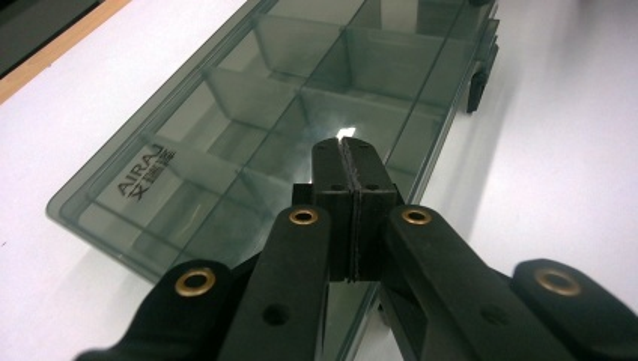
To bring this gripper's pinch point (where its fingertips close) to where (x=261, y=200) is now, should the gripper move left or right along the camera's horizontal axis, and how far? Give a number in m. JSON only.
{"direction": "left", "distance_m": 0.035}

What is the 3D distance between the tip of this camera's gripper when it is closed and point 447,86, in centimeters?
6.5

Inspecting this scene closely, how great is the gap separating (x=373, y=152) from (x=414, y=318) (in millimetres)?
52

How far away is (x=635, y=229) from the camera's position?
0.130 m

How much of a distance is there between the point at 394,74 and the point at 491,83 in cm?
6.0

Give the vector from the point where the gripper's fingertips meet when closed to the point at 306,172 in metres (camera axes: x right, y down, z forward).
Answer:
(-0.016, -0.010, 0.054)

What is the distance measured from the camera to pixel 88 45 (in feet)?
1.015

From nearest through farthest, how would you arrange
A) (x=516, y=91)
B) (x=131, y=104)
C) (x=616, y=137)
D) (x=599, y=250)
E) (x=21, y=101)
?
(x=599, y=250) → (x=616, y=137) → (x=516, y=91) → (x=131, y=104) → (x=21, y=101)

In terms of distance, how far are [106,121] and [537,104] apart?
0.280 m

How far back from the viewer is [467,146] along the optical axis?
166 millimetres

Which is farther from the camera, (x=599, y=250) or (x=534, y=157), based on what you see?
(x=534, y=157)

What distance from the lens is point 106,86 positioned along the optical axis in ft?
0.862

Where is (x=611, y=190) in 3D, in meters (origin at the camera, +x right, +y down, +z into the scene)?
(0.127, 0.005, 0.140)

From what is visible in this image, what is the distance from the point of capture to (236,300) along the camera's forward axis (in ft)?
0.203

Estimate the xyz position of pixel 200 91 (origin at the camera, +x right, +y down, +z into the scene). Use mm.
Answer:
(-65, -49, 180)

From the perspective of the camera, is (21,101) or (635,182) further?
(21,101)

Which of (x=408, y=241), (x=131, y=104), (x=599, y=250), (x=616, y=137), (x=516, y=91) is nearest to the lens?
(x=408, y=241)

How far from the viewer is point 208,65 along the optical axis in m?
0.177

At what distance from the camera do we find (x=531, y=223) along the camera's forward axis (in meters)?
0.139

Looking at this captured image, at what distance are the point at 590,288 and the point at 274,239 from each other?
59 millimetres

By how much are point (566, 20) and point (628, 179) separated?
12.1 centimetres

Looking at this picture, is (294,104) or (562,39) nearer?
(294,104)

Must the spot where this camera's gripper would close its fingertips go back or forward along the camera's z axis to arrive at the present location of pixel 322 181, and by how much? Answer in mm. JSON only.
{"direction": "back", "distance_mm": 24}

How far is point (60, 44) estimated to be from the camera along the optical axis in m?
0.370

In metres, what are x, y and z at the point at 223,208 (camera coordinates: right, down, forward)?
(-0.037, 0.011, 0.128)

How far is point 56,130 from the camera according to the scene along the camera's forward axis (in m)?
0.243

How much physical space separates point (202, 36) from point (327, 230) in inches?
10.40
